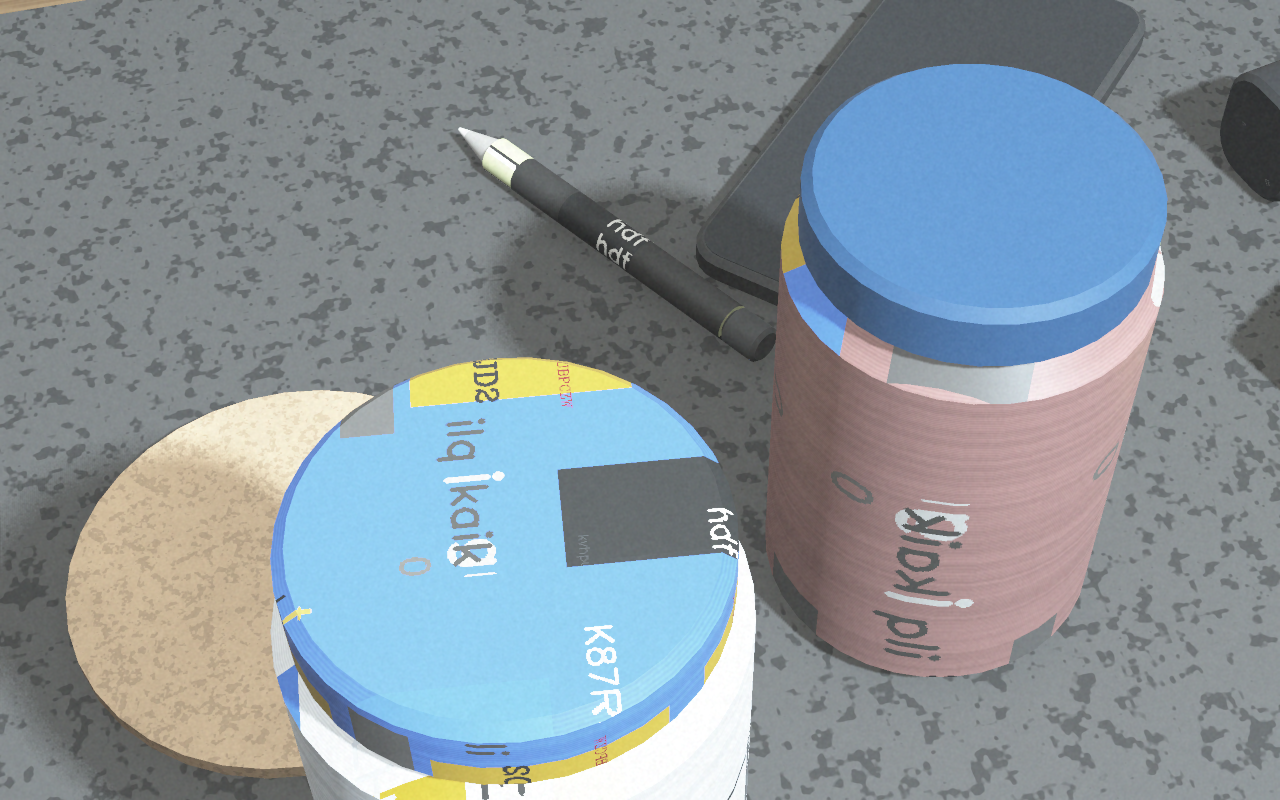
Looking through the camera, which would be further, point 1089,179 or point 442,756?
point 1089,179

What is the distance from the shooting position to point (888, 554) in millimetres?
396

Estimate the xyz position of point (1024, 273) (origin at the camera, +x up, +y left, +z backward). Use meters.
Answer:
(0.022, -0.066, -0.347)

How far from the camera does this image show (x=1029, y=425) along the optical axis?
0.361 metres

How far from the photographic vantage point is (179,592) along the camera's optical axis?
1.459ft

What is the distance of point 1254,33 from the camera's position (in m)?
0.560

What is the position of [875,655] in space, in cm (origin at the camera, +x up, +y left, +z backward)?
(-5.3, -4.9, -42.5)

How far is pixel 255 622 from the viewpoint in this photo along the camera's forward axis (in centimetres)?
44.0

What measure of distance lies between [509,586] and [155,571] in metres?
0.200

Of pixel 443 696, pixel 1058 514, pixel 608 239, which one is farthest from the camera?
pixel 608 239

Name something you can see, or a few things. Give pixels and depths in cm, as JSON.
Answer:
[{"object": "pen", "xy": [625, 246], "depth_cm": 50.1}]

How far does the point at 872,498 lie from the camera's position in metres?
0.385

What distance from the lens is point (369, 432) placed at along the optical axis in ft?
0.941

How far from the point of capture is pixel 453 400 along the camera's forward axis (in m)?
0.290

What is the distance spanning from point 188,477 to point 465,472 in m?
0.199

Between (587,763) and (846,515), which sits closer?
(587,763)

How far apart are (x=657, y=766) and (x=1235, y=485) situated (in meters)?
0.234

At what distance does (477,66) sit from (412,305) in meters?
0.088
